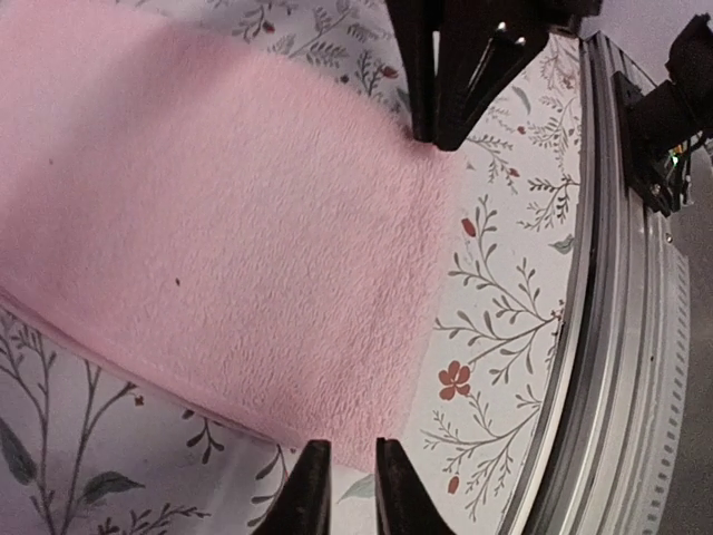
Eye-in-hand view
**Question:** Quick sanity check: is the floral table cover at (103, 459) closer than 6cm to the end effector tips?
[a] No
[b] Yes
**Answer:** a

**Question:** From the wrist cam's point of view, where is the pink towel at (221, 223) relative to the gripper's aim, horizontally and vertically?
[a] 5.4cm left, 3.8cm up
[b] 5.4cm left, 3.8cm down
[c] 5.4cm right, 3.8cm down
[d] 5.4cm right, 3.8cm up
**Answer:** a

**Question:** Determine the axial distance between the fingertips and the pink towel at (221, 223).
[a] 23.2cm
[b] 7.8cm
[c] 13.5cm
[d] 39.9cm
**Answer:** b

